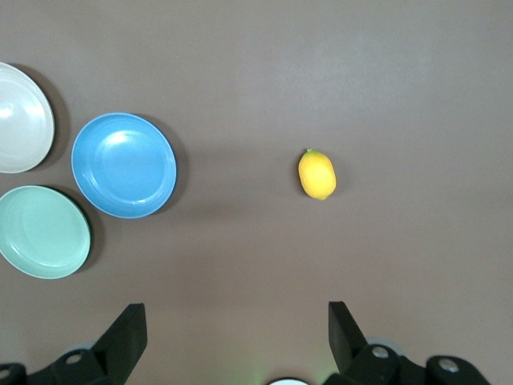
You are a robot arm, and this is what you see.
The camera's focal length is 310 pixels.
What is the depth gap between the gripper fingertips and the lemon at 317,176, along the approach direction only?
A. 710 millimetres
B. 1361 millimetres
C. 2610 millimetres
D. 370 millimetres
D.
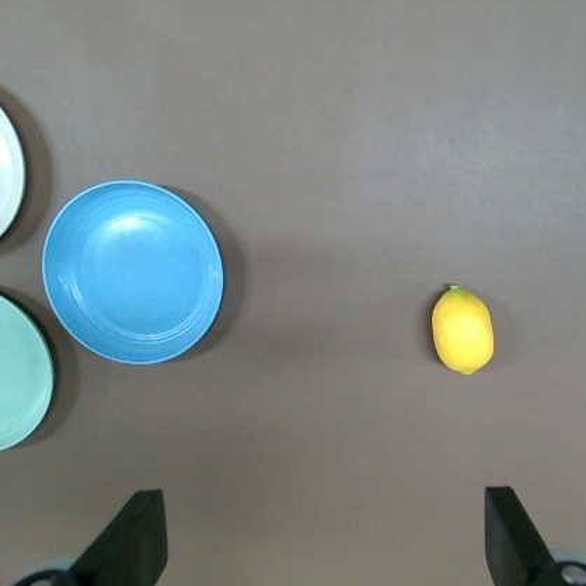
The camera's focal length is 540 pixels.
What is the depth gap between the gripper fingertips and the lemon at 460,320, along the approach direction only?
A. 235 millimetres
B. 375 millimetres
B.
